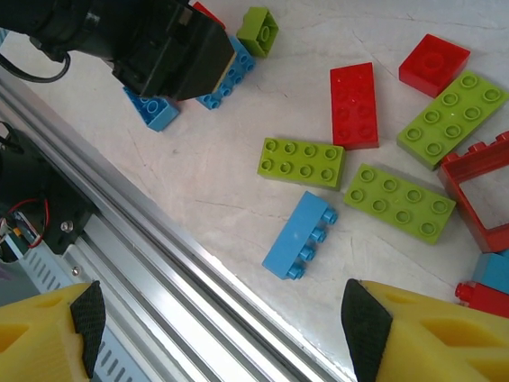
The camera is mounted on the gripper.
What width must the gripper clear to close on the small lime brick @ column 402, row 204? (Unit: centimetres) Format: JSON
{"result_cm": 3.1}

Work out how far the lime green brick @ column 471, row 98 is from the camera's viewpoint. (Unit: centimetres) Format: JSON
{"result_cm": 23.3}

